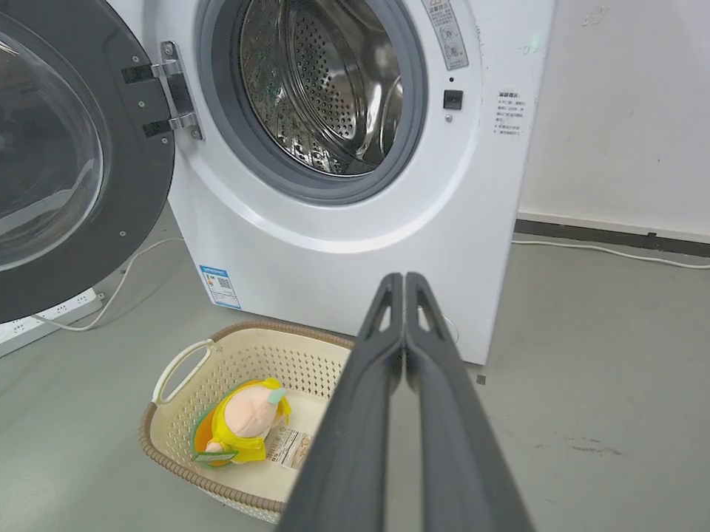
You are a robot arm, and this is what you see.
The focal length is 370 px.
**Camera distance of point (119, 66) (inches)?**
19 inches

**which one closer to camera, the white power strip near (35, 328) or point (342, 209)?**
Point (342, 209)

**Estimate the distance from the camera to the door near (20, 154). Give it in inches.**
18 inches

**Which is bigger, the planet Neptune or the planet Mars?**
Neptune is much bigger than Mars.

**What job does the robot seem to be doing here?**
It seems to be loading or unloading a washing machine, with a basket holding a soft toy beside it.

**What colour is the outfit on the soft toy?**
Yellow

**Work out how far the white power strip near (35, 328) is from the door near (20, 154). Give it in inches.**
24 inches

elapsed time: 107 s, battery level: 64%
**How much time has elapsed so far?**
The elapsed time is 107 s.

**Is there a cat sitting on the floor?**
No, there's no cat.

